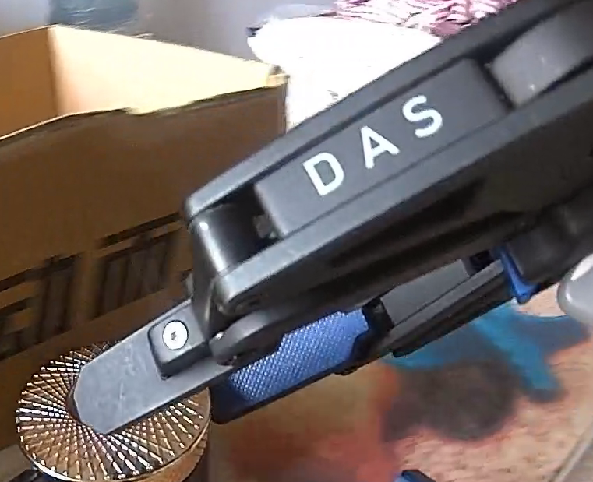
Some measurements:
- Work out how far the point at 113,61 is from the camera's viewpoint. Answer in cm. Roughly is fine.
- 31cm
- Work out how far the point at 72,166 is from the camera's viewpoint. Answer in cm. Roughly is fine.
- 17cm
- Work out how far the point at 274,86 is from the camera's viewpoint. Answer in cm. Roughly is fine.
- 21cm
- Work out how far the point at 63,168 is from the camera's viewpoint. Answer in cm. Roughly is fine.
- 16cm
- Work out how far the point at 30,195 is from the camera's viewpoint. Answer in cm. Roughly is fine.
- 16cm
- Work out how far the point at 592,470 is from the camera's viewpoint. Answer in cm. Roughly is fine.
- 21cm
